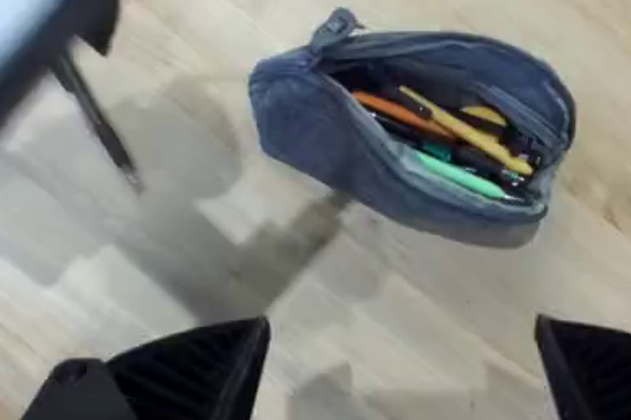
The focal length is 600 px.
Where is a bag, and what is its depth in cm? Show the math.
Position in the image: (324, 134)
Endpoints: (251, 82), (562, 160)
Size in the image = √((562 − 251)² + (160 − 82)²) = 321 px
Real size ≈ 23.0 cm
Depth = focal length × real size / size in the image = 600 × 23.0 / 321 = 43.0 cm
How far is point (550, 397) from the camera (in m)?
0.453
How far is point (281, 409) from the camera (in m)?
0.436
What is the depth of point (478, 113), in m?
0.452
